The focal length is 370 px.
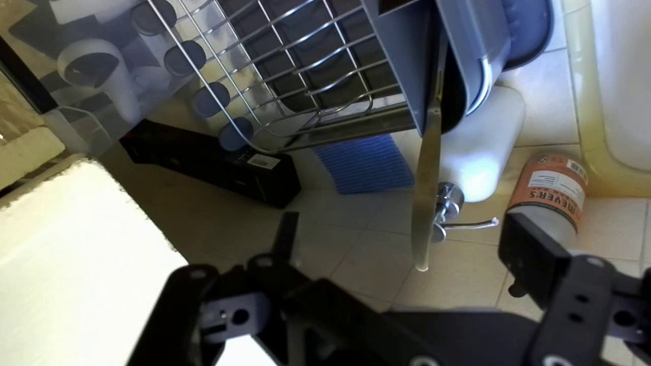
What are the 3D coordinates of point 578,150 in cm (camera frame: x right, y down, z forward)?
(27.6, -3.8, 41.3)

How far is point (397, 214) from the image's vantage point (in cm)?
56.9

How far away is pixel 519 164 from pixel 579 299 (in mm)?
411

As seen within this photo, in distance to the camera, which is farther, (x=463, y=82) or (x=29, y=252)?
(x=463, y=82)

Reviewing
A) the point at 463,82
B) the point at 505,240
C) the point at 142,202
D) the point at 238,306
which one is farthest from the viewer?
the point at 142,202

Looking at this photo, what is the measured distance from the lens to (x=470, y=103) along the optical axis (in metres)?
0.29

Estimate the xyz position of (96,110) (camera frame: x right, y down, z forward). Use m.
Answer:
(-0.357, -0.115, 0.576)

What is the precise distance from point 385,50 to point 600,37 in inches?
9.01

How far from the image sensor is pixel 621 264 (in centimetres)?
35.4

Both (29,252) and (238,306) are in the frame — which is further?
(29,252)

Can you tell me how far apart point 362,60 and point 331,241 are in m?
0.28

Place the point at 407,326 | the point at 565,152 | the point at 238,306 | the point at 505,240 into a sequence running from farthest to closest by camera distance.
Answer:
the point at 565,152 > the point at 505,240 > the point at 238,306 > the point at 407,326

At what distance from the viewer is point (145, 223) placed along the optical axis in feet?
0.81

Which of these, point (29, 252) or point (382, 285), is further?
point (382, 285)

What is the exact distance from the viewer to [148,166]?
1.12 meters

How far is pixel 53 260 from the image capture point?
0.697 ft

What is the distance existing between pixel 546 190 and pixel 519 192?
0.094 ft

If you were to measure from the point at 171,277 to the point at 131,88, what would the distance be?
2.030ft

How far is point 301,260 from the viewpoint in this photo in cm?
58.4

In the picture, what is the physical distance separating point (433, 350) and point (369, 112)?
0.40m

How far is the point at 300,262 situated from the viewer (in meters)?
0.58

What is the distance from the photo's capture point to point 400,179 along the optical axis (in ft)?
1.94

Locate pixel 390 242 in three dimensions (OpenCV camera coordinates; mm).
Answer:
(88, 81, 526)
